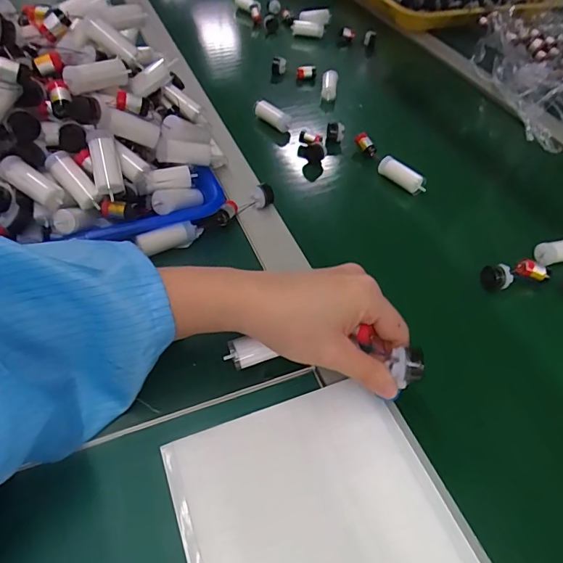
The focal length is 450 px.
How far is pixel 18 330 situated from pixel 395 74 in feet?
3.718

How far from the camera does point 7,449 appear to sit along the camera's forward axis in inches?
8.29

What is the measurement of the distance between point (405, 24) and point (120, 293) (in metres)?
0.811

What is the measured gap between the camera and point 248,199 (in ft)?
1.429

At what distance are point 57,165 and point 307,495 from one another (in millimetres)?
310

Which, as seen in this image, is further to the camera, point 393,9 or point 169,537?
point 393,9

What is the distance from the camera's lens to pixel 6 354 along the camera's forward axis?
26.2cm

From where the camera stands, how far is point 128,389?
0.288m

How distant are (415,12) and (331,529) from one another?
0.856 m

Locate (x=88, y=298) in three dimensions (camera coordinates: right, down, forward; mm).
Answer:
(-112, 10, 259)

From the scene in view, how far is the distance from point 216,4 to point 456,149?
81.2 cm

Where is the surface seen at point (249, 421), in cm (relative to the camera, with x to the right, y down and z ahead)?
(-2.1, 9.3, 29.7)

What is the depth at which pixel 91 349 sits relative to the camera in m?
0.272

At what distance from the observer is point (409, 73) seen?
115.4 centimetres

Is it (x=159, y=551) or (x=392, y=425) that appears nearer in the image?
(x=392, y=425)

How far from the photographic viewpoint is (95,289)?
255mm

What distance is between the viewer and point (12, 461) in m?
0.212

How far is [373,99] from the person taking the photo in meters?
1.216

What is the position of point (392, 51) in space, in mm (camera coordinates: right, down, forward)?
(263, -548, 1067)

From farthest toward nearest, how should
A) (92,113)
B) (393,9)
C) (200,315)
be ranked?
(393,9), (92,113), (200,315)

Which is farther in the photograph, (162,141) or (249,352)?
(162,141)

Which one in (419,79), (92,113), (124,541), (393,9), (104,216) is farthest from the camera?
(419,79)

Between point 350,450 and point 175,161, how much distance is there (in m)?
0.287
